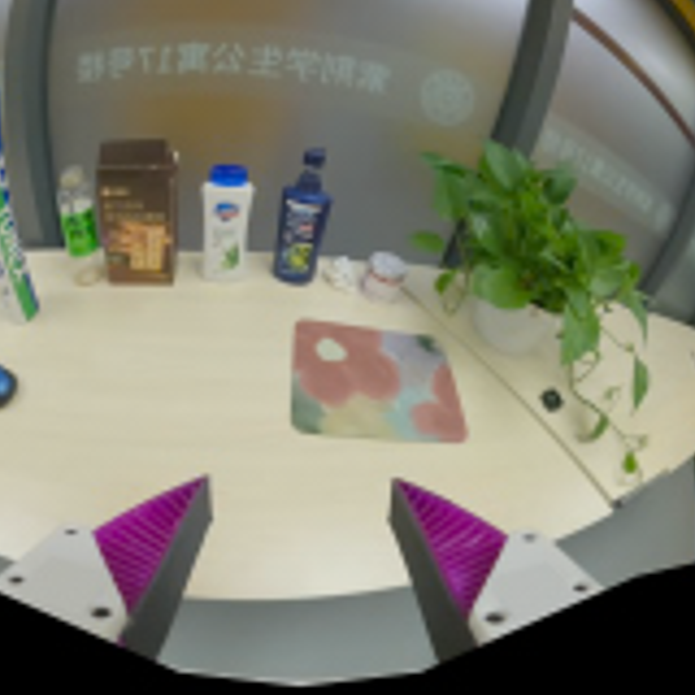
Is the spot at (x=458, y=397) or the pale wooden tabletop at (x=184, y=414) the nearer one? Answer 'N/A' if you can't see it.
It's the pale wooden tabletop at (x=184, y=414).
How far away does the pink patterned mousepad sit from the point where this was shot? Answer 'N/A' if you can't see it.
The depth is 55.2 centimetres.
